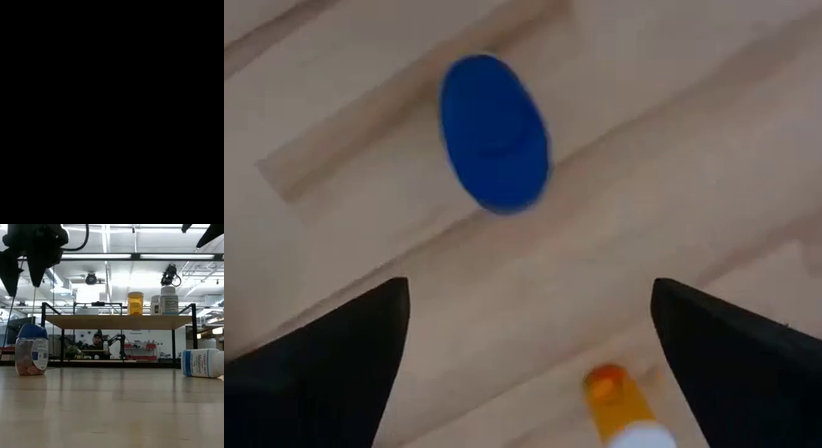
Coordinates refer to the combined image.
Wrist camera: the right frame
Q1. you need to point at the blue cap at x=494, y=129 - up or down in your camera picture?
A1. up

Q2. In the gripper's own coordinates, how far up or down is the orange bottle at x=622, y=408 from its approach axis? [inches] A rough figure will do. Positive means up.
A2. -6

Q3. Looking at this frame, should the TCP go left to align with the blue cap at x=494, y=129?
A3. Yes.

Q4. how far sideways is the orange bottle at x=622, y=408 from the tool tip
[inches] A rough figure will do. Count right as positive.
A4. +3

